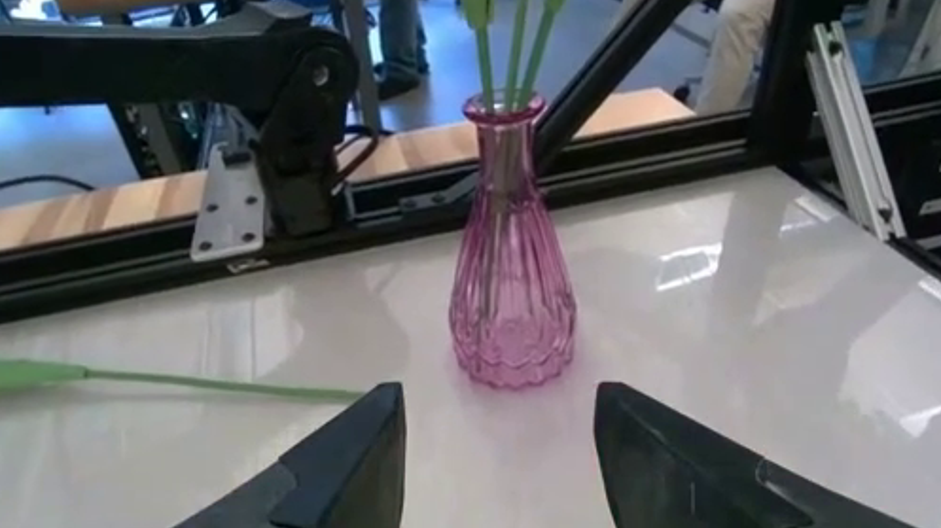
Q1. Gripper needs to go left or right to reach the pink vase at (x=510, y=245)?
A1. Right, I think.

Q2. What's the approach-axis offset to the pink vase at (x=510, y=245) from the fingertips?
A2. 177 millimetres.

